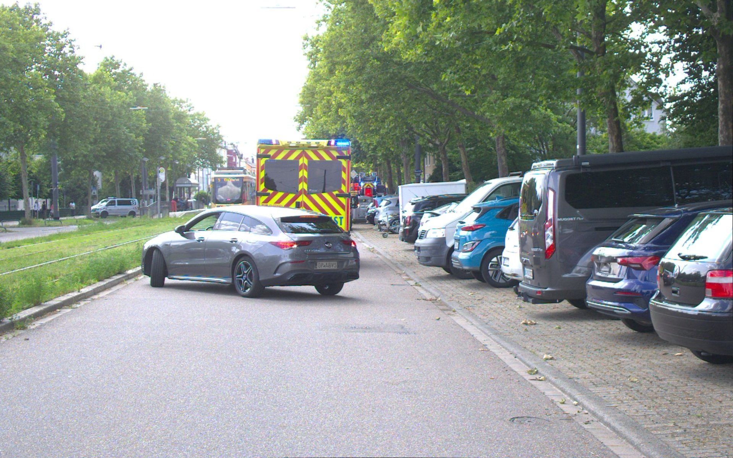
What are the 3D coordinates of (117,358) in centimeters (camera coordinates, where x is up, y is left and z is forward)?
(-128, 238, 1262)

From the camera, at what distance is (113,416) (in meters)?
9.23

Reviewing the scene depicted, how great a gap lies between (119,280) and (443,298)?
5609 mm

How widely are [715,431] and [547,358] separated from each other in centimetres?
422

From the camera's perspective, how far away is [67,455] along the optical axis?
7.87 m

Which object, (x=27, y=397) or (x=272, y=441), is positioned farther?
(x=27, y=397)

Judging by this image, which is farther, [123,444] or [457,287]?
[457,287]

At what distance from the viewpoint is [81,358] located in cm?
1250

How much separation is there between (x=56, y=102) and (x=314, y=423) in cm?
7038

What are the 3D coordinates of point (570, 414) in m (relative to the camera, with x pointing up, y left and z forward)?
(-1.40, -1.54, 9.74)

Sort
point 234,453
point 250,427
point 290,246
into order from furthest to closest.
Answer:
point 290,246, point 250,427, point 234,453

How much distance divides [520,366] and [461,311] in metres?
6.18

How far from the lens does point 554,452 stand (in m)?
8.27

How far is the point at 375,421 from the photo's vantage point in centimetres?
926

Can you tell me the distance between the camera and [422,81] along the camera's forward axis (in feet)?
203

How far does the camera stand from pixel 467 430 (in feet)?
29.4

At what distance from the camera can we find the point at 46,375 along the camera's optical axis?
446 inches

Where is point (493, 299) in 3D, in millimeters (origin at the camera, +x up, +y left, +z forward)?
(-1159, -2022, 20364)

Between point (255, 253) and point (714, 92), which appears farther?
point (714, 92)

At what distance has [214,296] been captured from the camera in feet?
67.2

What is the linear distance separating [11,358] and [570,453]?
627cm

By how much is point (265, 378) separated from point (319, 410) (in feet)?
5.29

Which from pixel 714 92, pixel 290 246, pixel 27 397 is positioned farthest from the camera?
pixel 714 92
